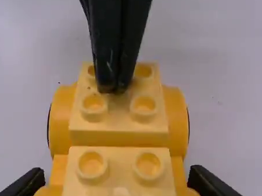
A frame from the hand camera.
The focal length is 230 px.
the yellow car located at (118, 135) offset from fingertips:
0 millimetres to the right, 30 millimetres up, 10 millimetres back.
